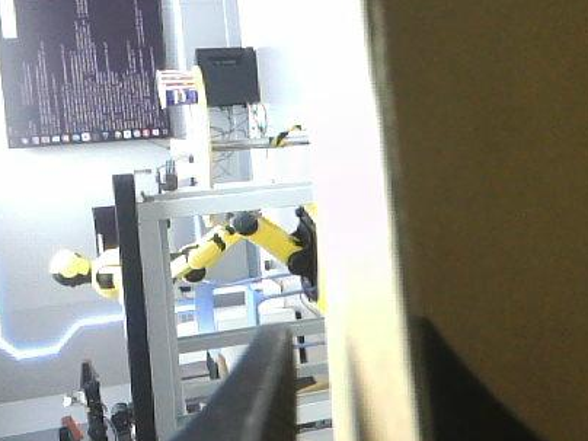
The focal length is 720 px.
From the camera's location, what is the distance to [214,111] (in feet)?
13.55

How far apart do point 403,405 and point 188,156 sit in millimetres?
4052

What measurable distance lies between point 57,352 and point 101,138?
4.491 feet

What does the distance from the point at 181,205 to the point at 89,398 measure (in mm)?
766

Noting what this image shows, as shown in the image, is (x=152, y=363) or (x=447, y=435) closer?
(x=447, y=435)

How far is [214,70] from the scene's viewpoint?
4091 mm

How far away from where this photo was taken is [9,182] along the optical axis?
4.51 m

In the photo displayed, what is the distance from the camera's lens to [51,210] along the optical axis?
456.2 cm

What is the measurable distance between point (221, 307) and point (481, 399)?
12.049ft

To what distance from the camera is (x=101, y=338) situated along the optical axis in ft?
15.40

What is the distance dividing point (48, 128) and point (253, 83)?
133.7 cm

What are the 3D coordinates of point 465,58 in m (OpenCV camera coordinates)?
(0.023, -0.022, 0.096)

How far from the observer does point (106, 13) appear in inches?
176.73

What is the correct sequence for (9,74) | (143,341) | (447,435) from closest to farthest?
(447,435), (143,341), (9,74)

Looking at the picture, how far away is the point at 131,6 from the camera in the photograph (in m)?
4.51

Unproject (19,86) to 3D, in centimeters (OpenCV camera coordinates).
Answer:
(-165.6, -81.7, 445.6)

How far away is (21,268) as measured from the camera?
4580mm

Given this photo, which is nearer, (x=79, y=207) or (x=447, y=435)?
(x=447, y=435)

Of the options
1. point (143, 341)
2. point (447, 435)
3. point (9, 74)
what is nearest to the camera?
point (447, 435)

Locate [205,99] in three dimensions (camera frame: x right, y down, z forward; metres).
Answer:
(-0.491, -0.677, 4.027)

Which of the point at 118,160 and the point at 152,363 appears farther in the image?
the point at 118,160

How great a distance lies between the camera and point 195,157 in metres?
3.94

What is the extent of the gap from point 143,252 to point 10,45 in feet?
10.54
